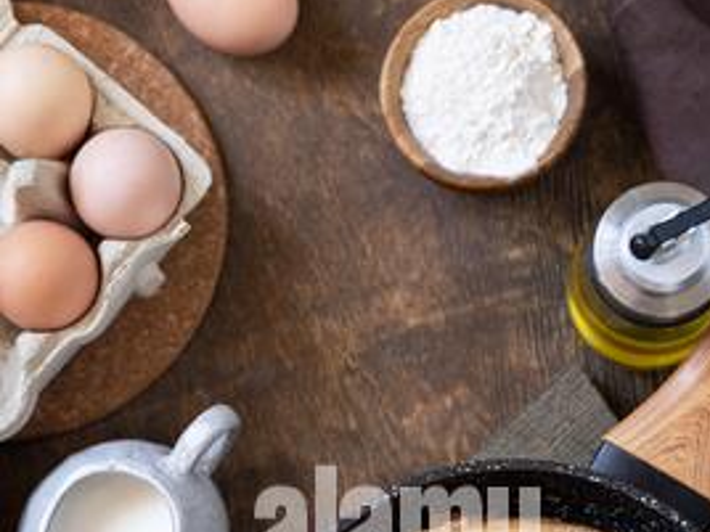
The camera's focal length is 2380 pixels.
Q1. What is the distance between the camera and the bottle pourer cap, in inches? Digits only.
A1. 39.4

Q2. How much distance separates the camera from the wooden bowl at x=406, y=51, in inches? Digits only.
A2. 41.2

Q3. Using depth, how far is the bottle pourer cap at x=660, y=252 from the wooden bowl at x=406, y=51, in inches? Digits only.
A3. 5.9

